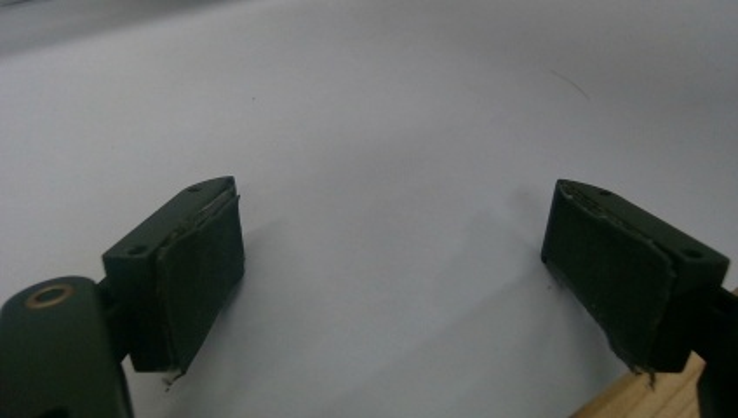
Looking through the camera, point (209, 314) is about eight centimetres away.
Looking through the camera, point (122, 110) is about thirteen centimetres away.
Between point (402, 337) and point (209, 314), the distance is four centimetres.
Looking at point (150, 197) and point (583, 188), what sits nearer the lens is point (583, 188).
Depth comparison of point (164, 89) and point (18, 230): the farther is point (164, 89).
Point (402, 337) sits nine centimetres from the camera.
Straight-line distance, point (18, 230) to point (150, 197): four centimetres.
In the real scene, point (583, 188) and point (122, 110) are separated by fifteen centimetres, point to point.
